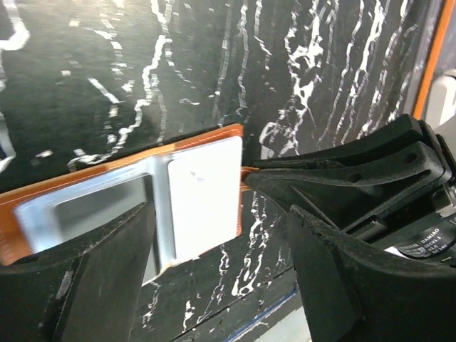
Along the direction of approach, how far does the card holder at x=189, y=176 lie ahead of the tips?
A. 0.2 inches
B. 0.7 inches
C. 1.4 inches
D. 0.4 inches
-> C
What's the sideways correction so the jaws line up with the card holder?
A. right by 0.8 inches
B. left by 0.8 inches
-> B
